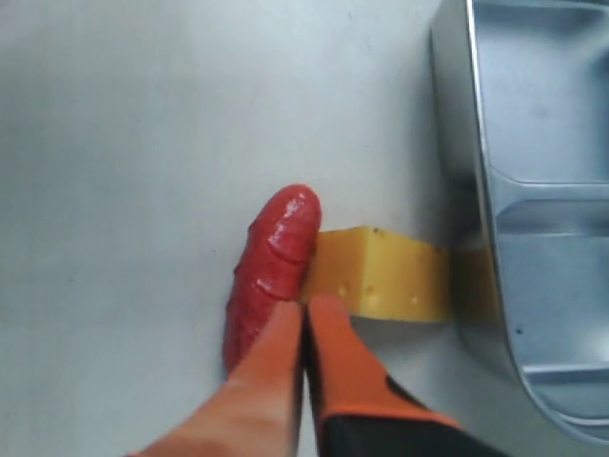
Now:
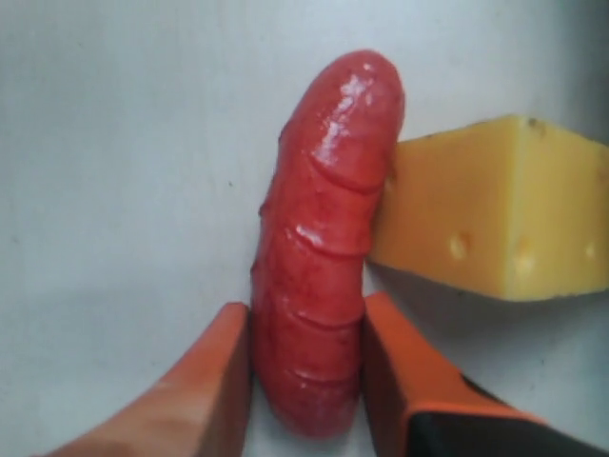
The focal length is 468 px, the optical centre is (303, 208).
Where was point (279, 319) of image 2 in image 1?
[244, 329]
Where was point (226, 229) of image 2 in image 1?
[211, 279]
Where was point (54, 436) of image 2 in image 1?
[85, 411]
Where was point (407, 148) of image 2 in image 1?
[322, 236]
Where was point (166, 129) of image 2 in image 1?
[178, 216]
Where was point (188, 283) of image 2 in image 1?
[184, 312]
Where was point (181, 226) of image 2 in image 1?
[182, 275]
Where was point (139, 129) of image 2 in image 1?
[161, 214]
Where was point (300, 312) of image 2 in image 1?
[256, 329]
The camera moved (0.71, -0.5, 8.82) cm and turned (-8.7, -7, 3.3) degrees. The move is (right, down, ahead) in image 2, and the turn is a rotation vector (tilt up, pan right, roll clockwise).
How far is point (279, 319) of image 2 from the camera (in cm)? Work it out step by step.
Match in image 1: (244, 329)
Lens distortion: small
With the camera's turn undone = (244, 329) rotated by (8.7, 7, -3.3) degrees = (307, 256)
Shift in y = 256 - 319 = -63 px
Pixels from centre = 256 - 208 = 48 px
Depth = (focal length * move down - pixels from centre * move ahead) / shift = (468 * (-0.5) - 48 * 8.82) / (-63) = (-234 - 423.36) / (-63) = -657.36 / (-63) = 10.4 cm
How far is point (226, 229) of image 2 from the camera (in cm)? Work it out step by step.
Match in image 1: (211, 279)
Lens distortion: small
With the camera's turn undone = (211, 279) rotated by (8.7, 7, -3.3) degrees = (272, 210)
Shift in x = 272 - 226 = 46 px
Pixels from centre = 272 - 303 = -31 px
Depth = (focal length * move right - pixels from centre * move ahead) / shift = (468 * 0.71 - (-31) * 8.82) / 46 = (332.28 - (-273.42)) / 46 = 605.7 / 46 = 13.2 cm
